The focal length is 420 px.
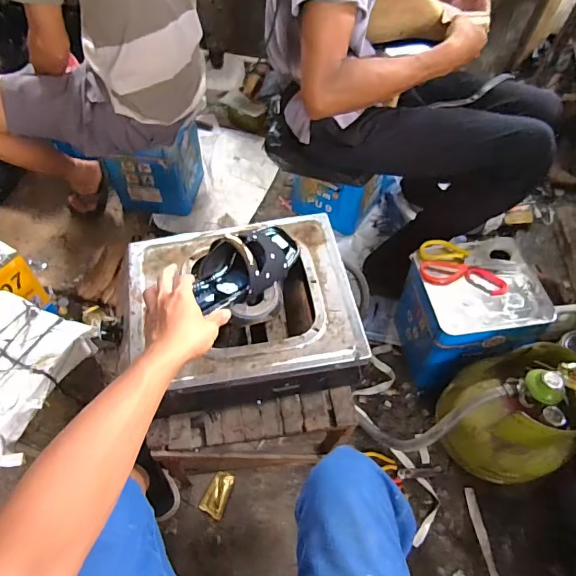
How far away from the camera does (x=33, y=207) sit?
4.518 ft

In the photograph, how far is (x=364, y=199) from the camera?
1309 mm

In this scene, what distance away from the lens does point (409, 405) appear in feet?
3.49

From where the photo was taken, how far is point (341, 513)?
458 mm

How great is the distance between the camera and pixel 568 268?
4.147ft

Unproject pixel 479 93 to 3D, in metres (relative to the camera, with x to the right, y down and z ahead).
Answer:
(0.431, -0.427, 1.053)

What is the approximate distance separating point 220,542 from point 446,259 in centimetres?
80.6

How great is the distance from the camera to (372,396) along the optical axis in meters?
1.04

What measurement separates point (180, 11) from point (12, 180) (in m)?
0.80

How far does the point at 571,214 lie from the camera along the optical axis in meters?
1.37

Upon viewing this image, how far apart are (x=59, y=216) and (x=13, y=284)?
0.46m

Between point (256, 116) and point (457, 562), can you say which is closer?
point (457, 562)

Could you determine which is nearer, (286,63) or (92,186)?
(286,63)

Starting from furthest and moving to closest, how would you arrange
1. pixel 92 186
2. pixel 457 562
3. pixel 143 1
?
pixel 92 186, pixel 143 1, pixel 457 562

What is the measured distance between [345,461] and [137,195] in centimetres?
113.0

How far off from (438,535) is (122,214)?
1.29 metres

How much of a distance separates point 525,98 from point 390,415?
783 millimetres

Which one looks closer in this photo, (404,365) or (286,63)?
(286,63)

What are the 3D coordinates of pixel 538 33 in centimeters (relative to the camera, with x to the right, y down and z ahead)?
(83.9, -83.6, 160.5)

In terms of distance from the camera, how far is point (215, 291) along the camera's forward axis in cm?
58.7

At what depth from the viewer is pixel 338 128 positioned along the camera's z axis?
0.99m

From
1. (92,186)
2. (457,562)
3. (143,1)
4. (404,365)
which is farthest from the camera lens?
(92,186)

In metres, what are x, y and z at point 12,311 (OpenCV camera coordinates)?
(-0.569, 0.053, 0.832)
